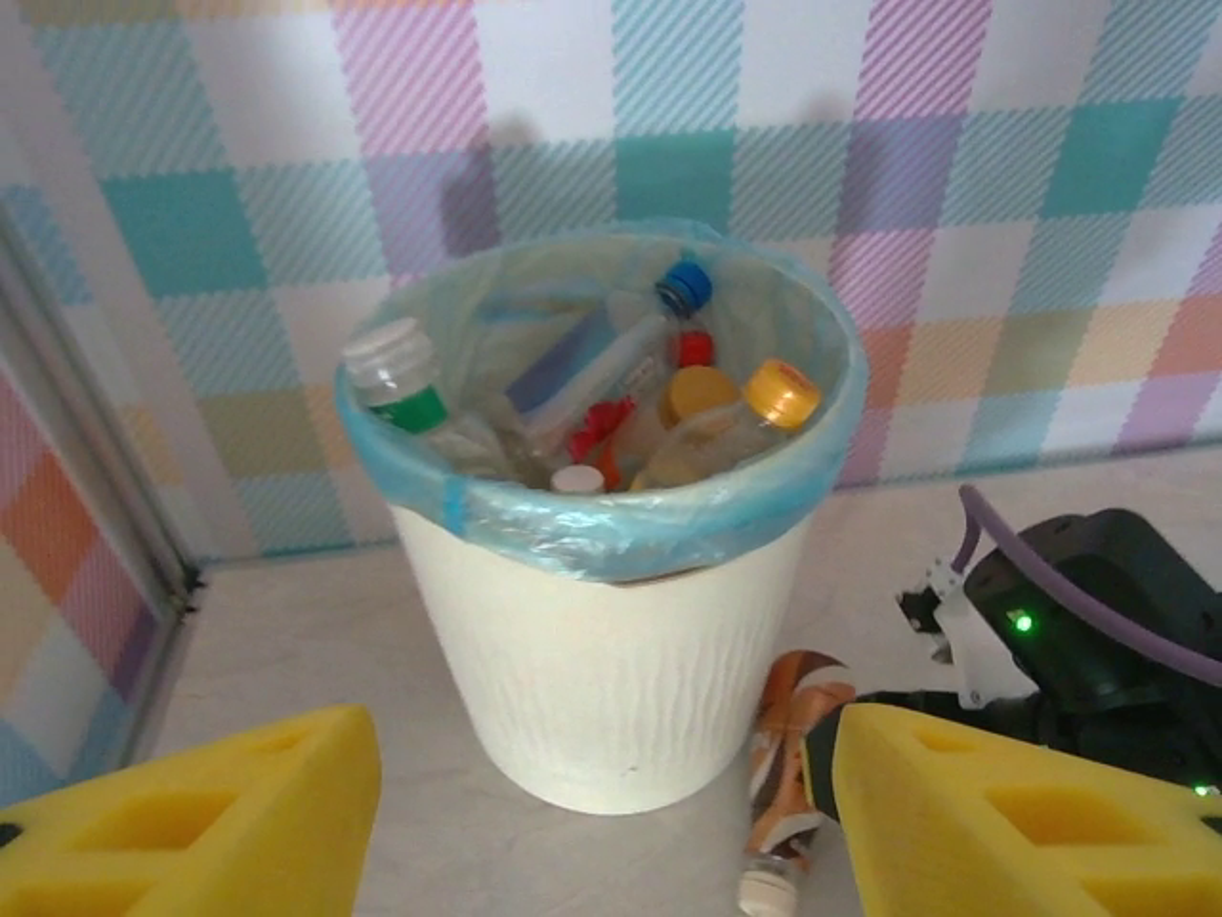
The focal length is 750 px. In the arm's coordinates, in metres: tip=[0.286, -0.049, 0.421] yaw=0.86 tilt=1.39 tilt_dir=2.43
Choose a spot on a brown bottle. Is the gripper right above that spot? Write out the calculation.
Brown bottle: at (787, 765)
Going straight down, the gripper lands: below the picture
Offset right in the picture ~ 0.108 m
Offset up in the picture ~ 0.205 m
Picture right, in the arm's axes = (cos(yaw), sin(yaw)) = (cos(0.86), sin(0.86)) = (0.652, 0.758)
Picture up, in the arm's axes = (-sin(yaw), cos(yaw)) = (-0.758, 0.652)
Move = offset right * picture right + offset up * picture up = 0.108 * (0.652, 0.758) + 0.205 * (-0.758, 0.652) = (-0.085, 0.216) m
New position = tip + move = (0.286, -0.049) + (-0.085, 0.216) = (0.201, 0.167) m
Distance to move = sqrt((-0.085)**2 + 0.216**2) = 0.232 m
Lined up (within 0.02 m)? 0.232 >= 0.02, so no
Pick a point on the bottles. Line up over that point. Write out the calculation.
Bottles: at (631, 402)
Going straight down, the gripper lands: below the picture
Offset right in the picture ~ 0.016 m
Offset up in the picture ~ 0.317 m
Picture right, in the arm's axes = (cos(yaw), sin(yaw)) = (cos(0.86), sin(0.86)) = (0.652, 0.758)
Picture up, in the arm's axes = (-sin(yaw), cos(yaw)) = (-0.758, 0.652)
Move = offset right * picture right + offset up * picture up = 0.016 * (0.652, 0.758) + 0.317 * (-0.758, 0.652) = (-0.230, 0.219) m
New position = tip + move = (0.286, -0.049) + (-0.230, 0.219) = (0.056, 0.170) m
Distance to move = sqrt((-0.230)**2 + 0.219**2) = 0.318 m
Lined up already (within 0.02 m)? 0.318 >= 0.02, so no
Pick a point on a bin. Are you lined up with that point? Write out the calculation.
Bin: at (602, 650)
Going straight down, the gripper lands: below the picture
Offset right in the picture ~ -0.003 m
Offset up in the picture ~ 0.182 m
Picture right, in the arm's axes = (cos(yaw), sin(yaw)) = (cos(0.86), sin(0.86)) = (0.652, 0.758)
Picture up, in the arm's axes = (-sin(yaw), cos(yaw)) = (-0.758, 0.652)
Move = offset right * picture right + offset up * picture up = -0.003 * (0.652, 0.758) + 0.182 * (-0.758, 0.652) = (-0.140, 0.116) m
New position = tip + move = (0.286, -0.049) + (-0.140, 0.116) = (0.146, 0.067) m
Distance to move = sqrt((-0.140)**2 + 0.116**2) = 0.182 m
Lined up (within 0.02 m)? 0.182 >= 0.02, so no
